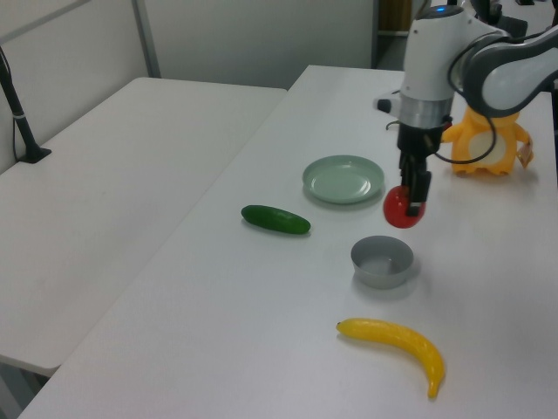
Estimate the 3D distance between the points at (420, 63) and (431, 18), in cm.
6.5
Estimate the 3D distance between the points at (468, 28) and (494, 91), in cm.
12.8
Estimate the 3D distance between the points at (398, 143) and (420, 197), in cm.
10.2
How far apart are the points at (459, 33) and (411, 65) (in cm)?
8.2
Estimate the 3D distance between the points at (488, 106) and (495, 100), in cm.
1.3
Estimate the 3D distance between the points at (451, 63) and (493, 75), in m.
0.10
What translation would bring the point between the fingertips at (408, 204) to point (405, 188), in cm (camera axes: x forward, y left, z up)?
2.1, 0.0, 3.2
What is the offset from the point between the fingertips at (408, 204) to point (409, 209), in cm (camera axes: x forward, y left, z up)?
-4.2, 0.9, -1.0
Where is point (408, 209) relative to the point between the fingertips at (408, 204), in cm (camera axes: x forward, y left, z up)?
-4.2, 1.0, -1.0
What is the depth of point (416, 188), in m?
0.91
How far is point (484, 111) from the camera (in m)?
0.77
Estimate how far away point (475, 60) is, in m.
0.76
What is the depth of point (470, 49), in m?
0.81
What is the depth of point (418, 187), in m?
0.91
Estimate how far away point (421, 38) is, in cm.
80.6
